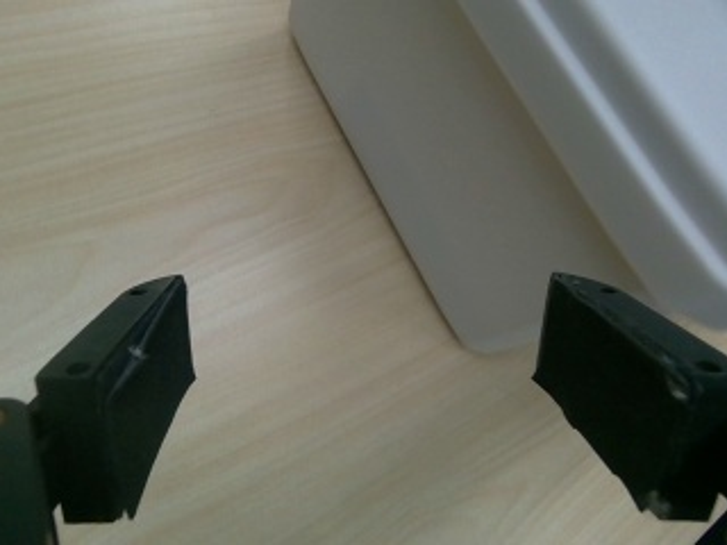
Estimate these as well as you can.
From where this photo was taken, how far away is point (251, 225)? roughly 229 mm
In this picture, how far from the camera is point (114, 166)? roughly 214 mm
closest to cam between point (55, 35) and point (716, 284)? point (716, 284)
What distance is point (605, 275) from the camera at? roughly 167 mm
